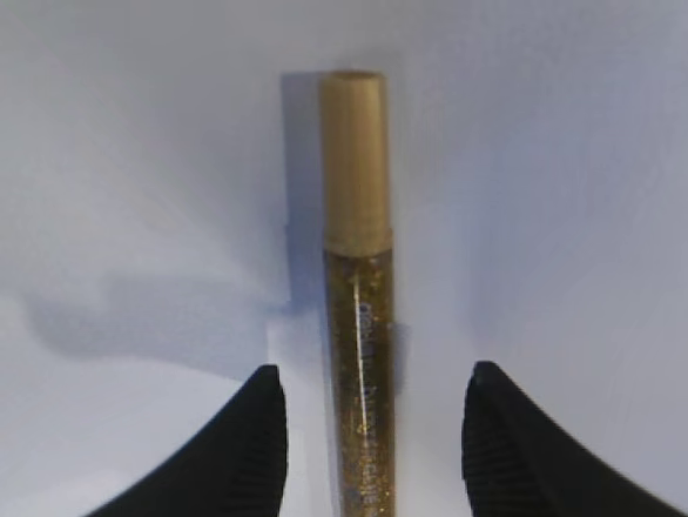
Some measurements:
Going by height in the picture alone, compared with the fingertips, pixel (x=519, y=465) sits lower.
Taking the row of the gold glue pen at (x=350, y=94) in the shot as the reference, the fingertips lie below it.
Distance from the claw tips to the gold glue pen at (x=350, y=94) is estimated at 0.06 metres.
